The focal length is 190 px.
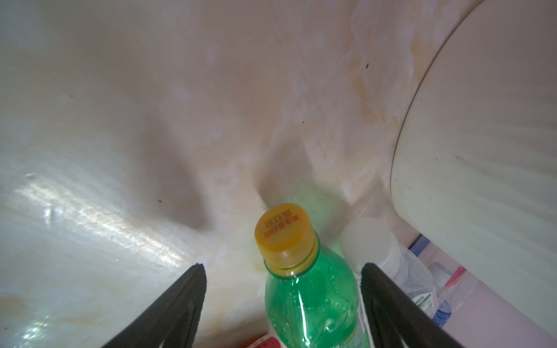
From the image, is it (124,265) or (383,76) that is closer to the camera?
(124,265)

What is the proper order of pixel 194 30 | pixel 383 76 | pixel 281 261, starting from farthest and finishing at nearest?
pixel 383 76, pixel 281 261, pixel 194 30

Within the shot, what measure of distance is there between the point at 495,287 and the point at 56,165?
0.260 metres

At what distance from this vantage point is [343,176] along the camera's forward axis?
0.481 feet

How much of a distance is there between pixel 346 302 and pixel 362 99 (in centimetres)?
11.6

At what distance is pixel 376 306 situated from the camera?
8.0 centimetres

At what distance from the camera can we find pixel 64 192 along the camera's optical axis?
0.074m

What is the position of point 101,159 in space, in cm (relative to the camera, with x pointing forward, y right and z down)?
(7.6, -7.0, -0.2)

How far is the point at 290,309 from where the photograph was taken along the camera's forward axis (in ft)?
0.350

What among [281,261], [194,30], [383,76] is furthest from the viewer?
[383,76]

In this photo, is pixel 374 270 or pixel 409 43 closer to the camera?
pixel 374 270

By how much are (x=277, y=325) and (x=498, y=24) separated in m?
0.220

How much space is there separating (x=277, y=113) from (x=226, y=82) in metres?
0.029

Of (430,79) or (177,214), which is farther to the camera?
(430,79)

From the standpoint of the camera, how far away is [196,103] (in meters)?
0.083

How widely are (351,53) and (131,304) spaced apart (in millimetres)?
177

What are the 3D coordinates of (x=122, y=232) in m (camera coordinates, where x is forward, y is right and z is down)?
(0.089, -0.073, 0.029)

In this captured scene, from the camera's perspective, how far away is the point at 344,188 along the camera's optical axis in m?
0.153

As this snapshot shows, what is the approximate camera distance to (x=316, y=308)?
107 millimetres

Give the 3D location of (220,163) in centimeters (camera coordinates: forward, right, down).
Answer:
(9.8, -3.1, -0.1)

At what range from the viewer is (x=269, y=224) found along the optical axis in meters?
0.101

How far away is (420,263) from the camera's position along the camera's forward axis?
0.561 feet

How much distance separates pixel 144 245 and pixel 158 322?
0.157 ft
